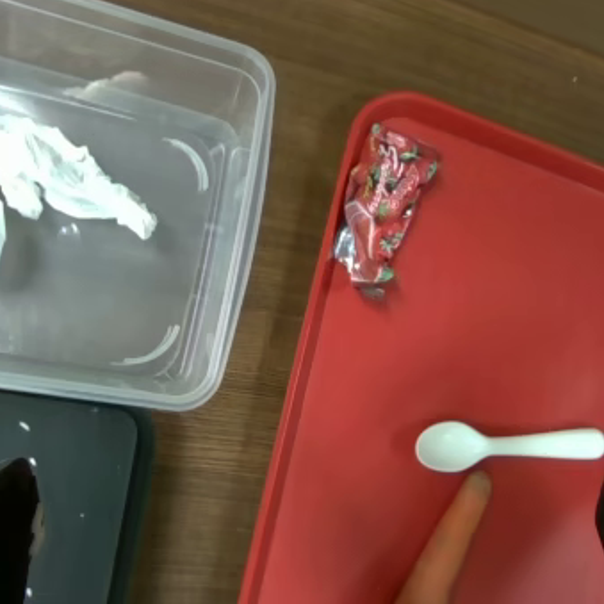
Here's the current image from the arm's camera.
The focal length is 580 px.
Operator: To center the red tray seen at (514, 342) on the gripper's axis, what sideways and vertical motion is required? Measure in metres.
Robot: The gripper should go 0.141m right and 0.155m down.
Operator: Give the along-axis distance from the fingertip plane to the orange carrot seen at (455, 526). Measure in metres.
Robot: Estimated 0.195m.
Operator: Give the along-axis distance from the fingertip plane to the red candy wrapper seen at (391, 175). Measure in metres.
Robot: Estimated 0.325m.
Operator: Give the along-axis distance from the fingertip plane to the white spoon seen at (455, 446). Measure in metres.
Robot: Estimated 0.229m.
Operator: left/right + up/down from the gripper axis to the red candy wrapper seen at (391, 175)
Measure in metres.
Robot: It's 0.047m right and 0.037m down.
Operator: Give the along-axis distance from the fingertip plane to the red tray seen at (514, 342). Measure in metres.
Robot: Estimated 0.294m.
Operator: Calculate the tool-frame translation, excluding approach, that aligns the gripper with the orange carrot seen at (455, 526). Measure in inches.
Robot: Move the gripper 3.4in right and 9.2in down.
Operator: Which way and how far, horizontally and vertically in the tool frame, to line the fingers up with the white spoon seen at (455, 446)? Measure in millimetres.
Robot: The gripper should go 88mm right and 195mm down.
